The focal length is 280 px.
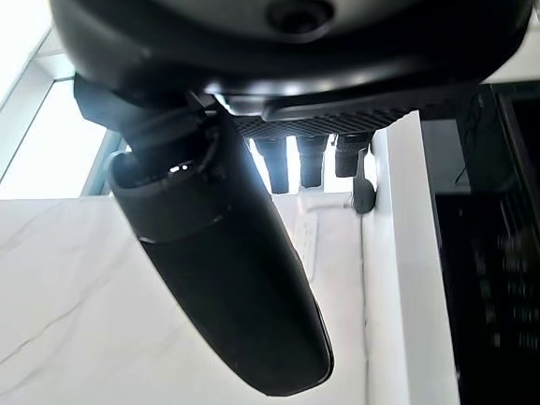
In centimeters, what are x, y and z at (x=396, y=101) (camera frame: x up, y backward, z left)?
(2.0, -5.7, -2.6)

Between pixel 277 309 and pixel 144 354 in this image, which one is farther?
pixel 144 354

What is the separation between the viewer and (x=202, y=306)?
68 mm

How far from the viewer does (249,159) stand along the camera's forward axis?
0.064m

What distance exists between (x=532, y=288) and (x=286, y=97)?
0.339 m

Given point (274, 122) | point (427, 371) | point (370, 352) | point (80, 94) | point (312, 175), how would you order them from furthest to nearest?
1. point (370, 352)
2. point (427, 371)
3. point (312, 175)
4. point (274, 122)
5. point (80, 94)

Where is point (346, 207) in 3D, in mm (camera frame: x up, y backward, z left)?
(-14, -857, -233)

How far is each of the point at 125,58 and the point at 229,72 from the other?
1.6cm

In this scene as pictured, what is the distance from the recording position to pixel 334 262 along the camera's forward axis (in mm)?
791

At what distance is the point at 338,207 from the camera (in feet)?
2.841

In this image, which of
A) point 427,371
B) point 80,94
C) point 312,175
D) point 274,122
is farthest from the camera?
point 427,371

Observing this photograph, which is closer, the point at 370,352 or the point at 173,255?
the point at 173,255

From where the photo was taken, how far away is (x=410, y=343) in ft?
0.816

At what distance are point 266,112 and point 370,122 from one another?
0.032m

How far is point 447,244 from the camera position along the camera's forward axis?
0.913ft

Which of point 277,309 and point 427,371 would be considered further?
point 427,371

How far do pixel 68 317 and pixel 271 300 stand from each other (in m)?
1.139

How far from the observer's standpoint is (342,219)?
2.765ft

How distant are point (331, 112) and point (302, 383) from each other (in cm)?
8.0

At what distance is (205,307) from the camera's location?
68mm

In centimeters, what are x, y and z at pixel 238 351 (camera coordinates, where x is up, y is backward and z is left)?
(-4.0, -7.5, 0.9)

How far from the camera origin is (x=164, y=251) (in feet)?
0.201

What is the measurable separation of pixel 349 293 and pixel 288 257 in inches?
28.86
